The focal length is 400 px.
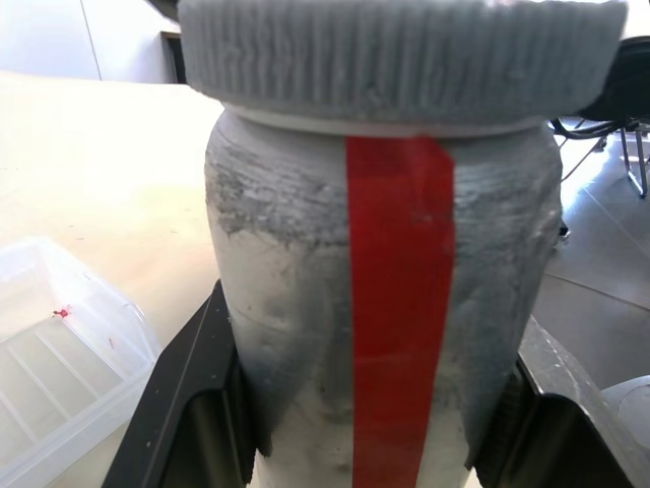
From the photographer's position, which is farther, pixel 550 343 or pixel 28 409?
pixel 28 409

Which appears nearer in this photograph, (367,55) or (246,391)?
(367,55)

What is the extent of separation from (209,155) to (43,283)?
230 millimetres

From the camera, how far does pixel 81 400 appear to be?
0.178 meters

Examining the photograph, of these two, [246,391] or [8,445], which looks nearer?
[246,391]

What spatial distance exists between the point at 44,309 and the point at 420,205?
0.245m

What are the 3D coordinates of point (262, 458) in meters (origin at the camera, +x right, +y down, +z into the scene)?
(-0.011, 0.039, 0.072)

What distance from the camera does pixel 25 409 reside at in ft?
0.566

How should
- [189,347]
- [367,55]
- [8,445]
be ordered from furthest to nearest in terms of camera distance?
1. [8,445]
2. [189,347]
3. [367,55]

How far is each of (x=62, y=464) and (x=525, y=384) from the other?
0.167 m

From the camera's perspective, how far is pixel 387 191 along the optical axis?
51mm

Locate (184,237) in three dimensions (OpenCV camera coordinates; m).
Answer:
(-0.102, -0.006, 0.288)

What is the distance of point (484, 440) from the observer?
0.066 m

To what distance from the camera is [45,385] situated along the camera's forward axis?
0.603 ft

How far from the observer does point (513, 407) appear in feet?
0.198

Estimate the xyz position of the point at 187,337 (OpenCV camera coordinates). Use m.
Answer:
(-0.023, 0.015, 0.066)

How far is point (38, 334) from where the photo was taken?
0.686ft

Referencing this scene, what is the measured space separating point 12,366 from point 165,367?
7.39 inches

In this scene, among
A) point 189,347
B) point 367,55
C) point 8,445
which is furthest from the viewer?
point 8,445

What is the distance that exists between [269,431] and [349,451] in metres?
0.014

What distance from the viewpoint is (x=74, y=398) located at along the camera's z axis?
17.9 centimetres

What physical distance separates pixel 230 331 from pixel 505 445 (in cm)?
4.8

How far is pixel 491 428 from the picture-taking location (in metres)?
0.065
